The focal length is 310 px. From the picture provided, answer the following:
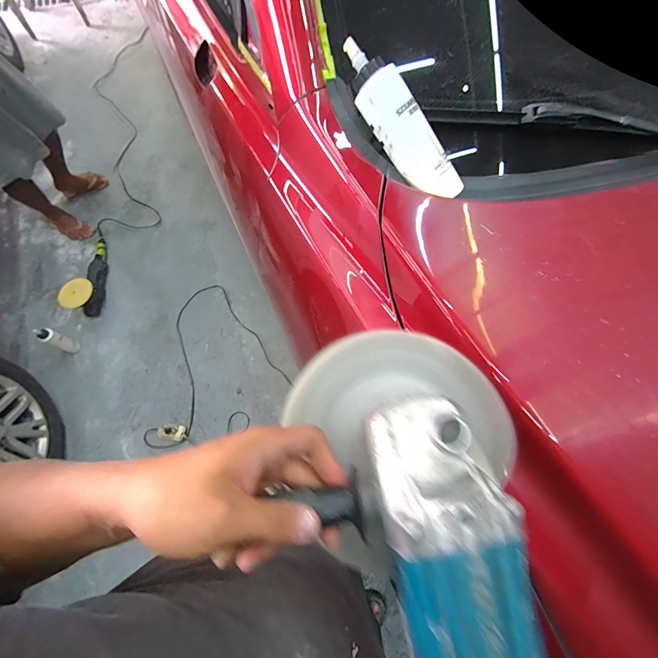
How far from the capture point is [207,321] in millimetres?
1490

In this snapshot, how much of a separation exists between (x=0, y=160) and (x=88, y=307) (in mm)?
609

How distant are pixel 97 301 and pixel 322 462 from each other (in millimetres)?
1644

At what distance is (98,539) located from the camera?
0.226 m

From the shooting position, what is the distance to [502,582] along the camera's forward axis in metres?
0.187

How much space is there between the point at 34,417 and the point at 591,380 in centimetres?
167.8

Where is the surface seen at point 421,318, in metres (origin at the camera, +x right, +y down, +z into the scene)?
(0.121, -0.013, 0.409)

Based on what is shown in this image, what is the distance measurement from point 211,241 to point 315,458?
1.596 metres

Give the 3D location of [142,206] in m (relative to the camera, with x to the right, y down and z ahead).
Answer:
(-1.004, -0.659, 1.681)

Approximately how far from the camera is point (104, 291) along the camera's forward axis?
1.474 meters

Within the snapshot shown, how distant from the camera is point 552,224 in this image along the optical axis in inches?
14.89

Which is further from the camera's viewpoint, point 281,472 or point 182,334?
point 182,334

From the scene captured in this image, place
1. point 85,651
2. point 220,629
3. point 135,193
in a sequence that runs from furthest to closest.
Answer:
1. point 135,193
2. point 220,629
3. point 85,651

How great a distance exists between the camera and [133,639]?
0.190m

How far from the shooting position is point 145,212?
165.8 centimetres

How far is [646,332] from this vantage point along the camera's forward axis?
346 mm

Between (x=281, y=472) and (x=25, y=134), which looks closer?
(x=281, y=472)

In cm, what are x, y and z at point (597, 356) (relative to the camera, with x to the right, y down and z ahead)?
(29.2, 3.0, 34.0)

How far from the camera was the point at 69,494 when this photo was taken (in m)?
0.222

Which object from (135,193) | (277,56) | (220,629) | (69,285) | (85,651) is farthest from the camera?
(135,193)

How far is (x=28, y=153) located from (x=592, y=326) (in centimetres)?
176.0

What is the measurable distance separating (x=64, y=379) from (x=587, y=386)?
1.827 m

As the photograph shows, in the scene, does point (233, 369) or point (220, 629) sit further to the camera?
point (233, 369)
